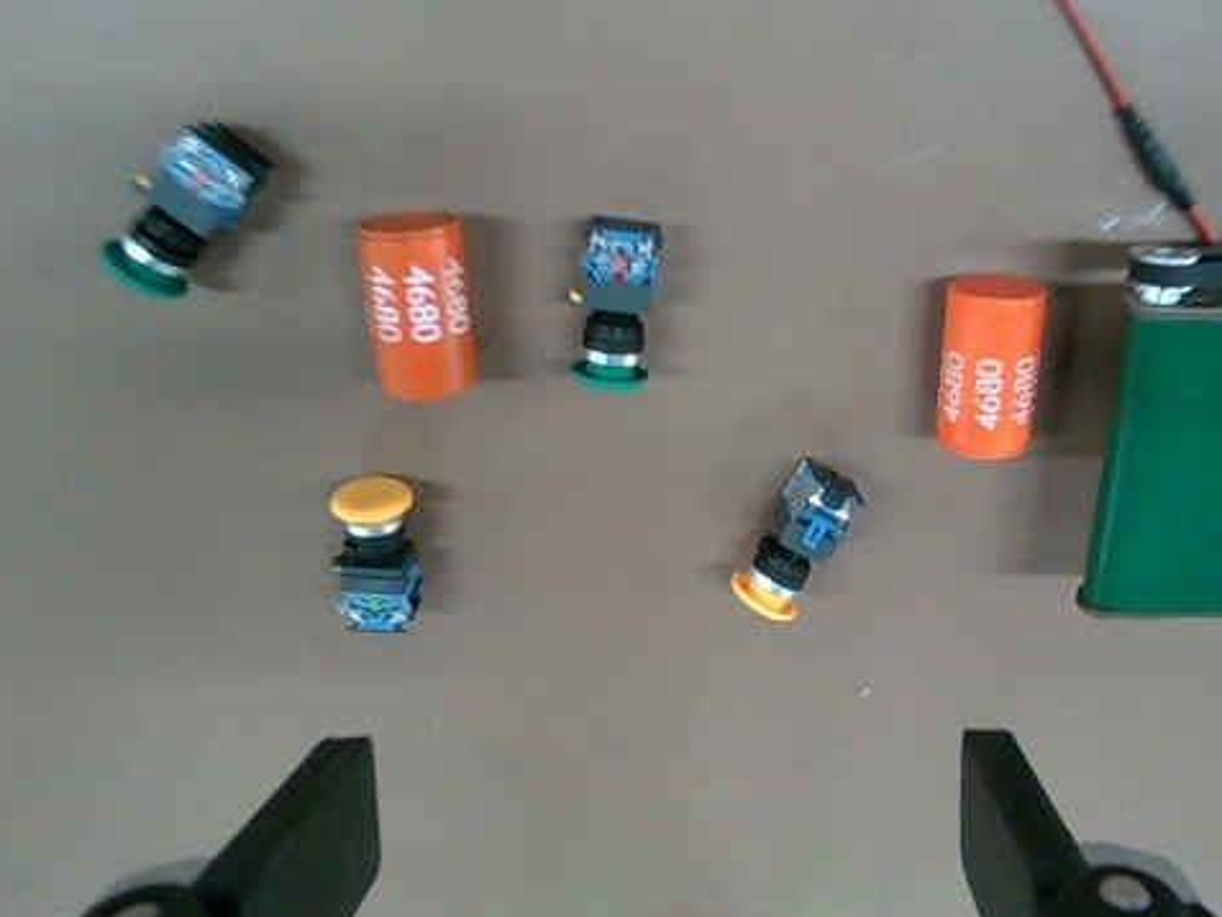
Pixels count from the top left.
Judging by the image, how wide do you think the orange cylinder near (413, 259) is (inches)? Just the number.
1.8
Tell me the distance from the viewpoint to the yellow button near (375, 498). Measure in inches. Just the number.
19.7
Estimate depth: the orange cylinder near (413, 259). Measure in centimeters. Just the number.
43.6
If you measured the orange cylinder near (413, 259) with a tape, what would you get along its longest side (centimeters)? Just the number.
8.4
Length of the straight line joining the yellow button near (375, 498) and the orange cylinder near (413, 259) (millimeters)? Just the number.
137
